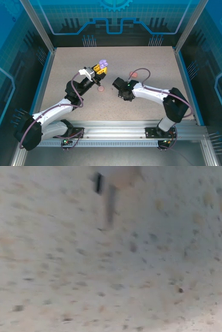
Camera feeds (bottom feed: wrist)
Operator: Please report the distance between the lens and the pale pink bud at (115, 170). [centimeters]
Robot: around 13.4 centimeters
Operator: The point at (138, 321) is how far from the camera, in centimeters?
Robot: around 14.8 centimeters
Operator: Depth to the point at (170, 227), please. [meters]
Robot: around 0.141 meters
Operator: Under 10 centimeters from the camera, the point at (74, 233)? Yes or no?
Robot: no
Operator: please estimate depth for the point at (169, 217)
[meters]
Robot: around 0.140 meters
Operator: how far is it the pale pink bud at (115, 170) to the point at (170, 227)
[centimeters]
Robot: around 3.2 centimeters
